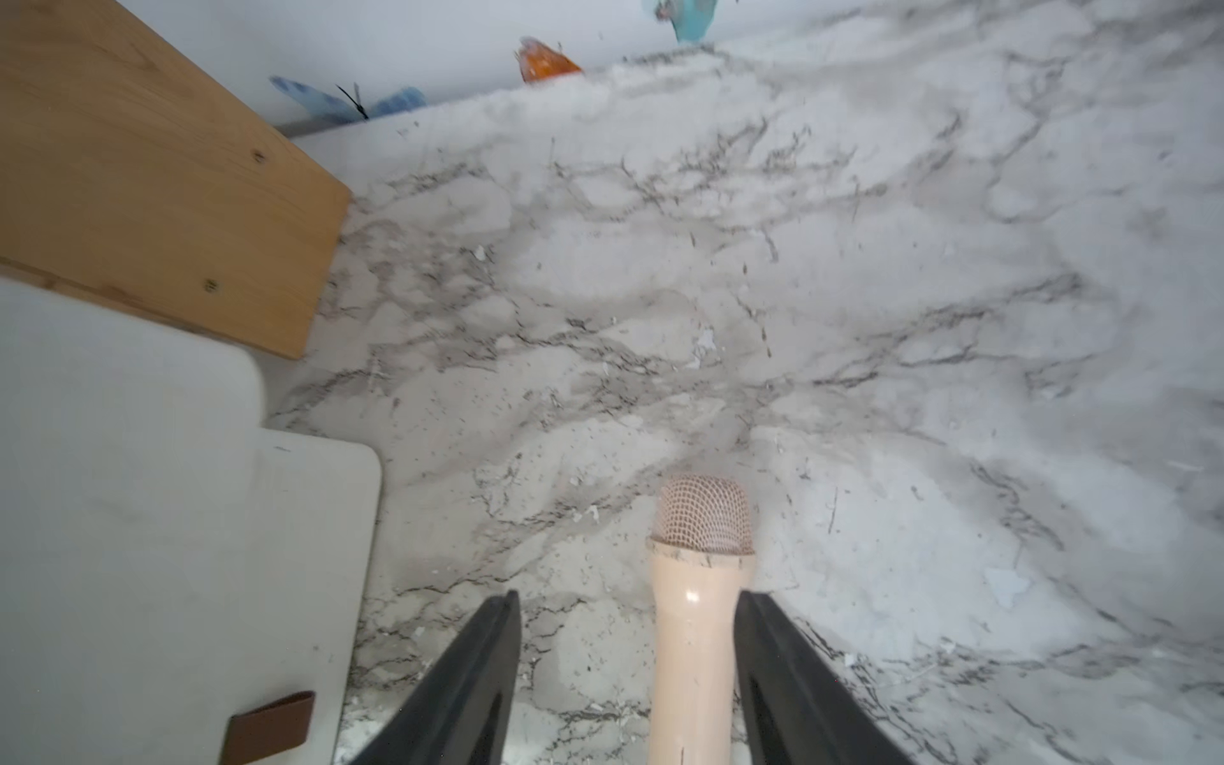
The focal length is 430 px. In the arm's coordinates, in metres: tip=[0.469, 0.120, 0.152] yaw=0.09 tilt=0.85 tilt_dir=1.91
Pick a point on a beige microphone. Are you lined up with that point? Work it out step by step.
Beige microphone: pixel (703, 561)
Going straight down, the gripper lands at: (678, 590)
Error right in the image ≈ 0.012 m
Error up in the image ≈ 0.010 m
Image right, in the arm's axes = (cos(yaw), sin(yaw)) = (cos(0.09), sin(0.09)) = (0.996, 0.090)
Image up, in the arm's axes = (-sin(yaw), cos(yaw)) = (-0.090, 0.996)
Move = error right · image right + error up · image up = 0.012 · (0.996, 0.090) + 0.010 · (-0.090, 0.996) = (0.011, 0.011) m
Target = tip + move = (0.469, 0.120) + (0.011, 0.011) = (0.480, 0.131) m
Length of the move = √(0.011² + 0.011²) = 0.016 m
Lined up (within 0.02 m)? 0.016 < 0.02, so yes
